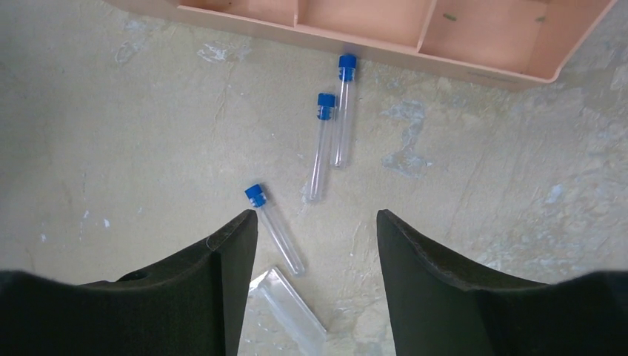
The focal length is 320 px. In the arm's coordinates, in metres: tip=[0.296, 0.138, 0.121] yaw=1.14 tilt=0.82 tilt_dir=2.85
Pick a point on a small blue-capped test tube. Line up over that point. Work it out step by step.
Small blue-capped test tube: pixel (347, 63)
Spot straight below the gripper: (338, 190)
Gap right in the picture ≈ 0.008 m
Gap up in the picture ≈ 0.094 m
Picture right, in the arm's axes = (cos(yaw), sin(yaw)) = (cos(1.14), sin(1.14)) = (0.418, 0.909)
Picture up, in the arm's axes = (-sin(yaw), cos(yaw)) = (-0.909, 0.418)
Move = gap right × picture right + gap up × picture up = 0.008 × (0.418, 0.909) + 0.094 × (-0.909, 0.418) = (-0.082, 0.047) m
Goal = tip + move = (0.296, 0.138) + (-0.082, 0.047) = (0.214, 0.185) m
Distance to move = √((-0.082)² + 0.047²) = 0.095 m
Lined up before moving (within 0.02 m)? 0.095 ≥ 0.02, so no
